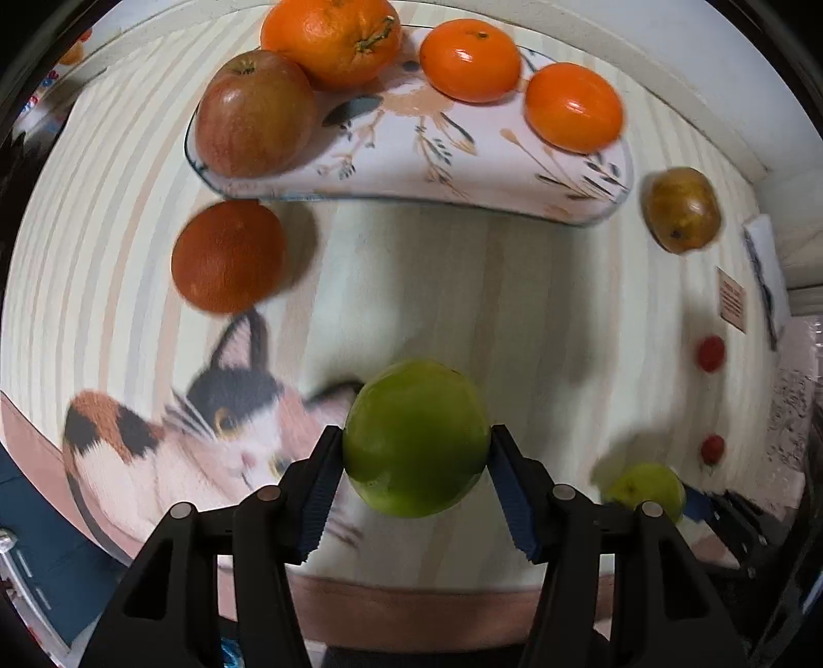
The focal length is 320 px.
width of the green fruit at (415, 437) in scene (centimeters) = 5.0
closest to lens, the red apple at (255, 121) or the floral plate = red apple
the green fruit at (415, 437) z-depth (centimeters) = 9.4
